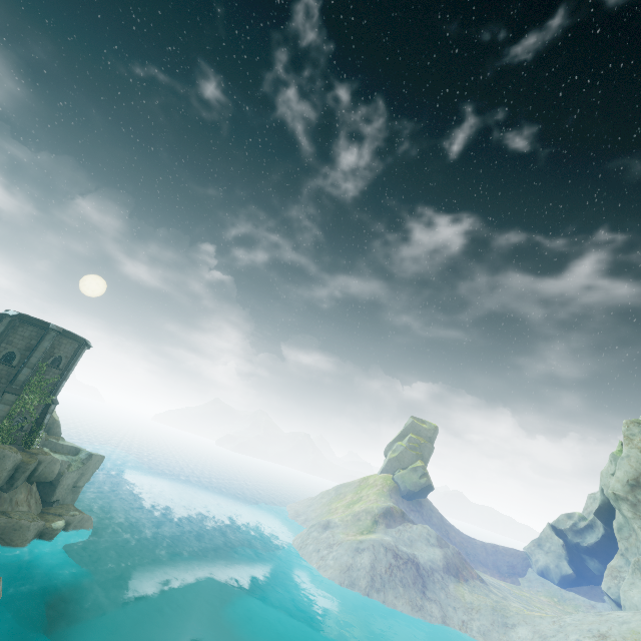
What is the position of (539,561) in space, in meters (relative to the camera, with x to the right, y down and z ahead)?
(34.23, 37.67, 50.12)

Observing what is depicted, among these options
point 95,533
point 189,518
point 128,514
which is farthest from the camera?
point 189,518

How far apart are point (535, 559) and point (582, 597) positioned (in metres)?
6.47

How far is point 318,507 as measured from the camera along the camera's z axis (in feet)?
209

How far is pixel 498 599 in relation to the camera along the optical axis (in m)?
37.1

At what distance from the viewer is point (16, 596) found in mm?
21297

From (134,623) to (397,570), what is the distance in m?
26.0

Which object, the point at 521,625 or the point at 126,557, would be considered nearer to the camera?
the point at 521,625

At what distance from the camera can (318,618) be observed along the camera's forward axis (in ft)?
97.6

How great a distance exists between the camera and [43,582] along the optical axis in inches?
944

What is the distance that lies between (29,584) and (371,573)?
98.5ft

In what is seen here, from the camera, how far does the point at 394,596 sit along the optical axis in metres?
33.0

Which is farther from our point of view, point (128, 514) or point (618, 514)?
point (128, 514)

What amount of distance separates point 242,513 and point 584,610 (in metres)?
56.6

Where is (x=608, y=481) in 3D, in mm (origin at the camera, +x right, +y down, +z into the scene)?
(41300, 23056, 45969)

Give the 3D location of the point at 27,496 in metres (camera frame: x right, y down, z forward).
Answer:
(-23.24, 13.94, 25.42)

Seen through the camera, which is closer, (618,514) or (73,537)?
(73,537)

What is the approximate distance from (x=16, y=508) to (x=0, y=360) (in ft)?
37.5

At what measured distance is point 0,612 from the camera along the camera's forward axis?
18.8 m

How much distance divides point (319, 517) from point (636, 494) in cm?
4513

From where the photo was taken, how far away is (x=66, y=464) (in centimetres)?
2948

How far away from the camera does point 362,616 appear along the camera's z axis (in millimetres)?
30656

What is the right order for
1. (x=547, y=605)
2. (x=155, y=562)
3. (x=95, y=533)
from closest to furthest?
(x=155, y=562) → (x=547, y=605) → (x=95, y=533)
